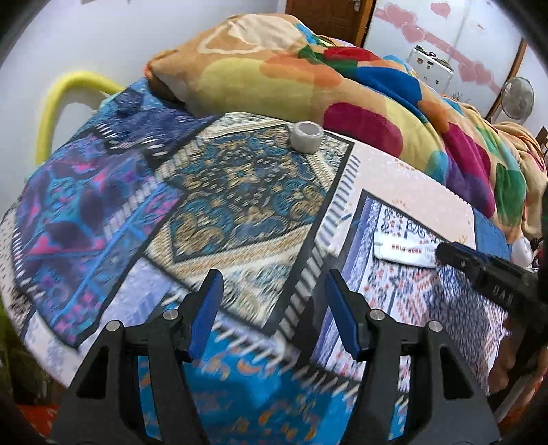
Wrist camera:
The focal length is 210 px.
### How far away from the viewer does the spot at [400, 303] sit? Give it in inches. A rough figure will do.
6 inches

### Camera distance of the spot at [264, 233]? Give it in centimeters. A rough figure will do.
17 centimeters

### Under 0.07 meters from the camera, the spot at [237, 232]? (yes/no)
no

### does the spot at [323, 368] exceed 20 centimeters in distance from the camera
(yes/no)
no

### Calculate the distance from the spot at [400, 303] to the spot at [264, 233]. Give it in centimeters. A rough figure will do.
13 centimeters

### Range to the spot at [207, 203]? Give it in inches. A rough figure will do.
7 inches

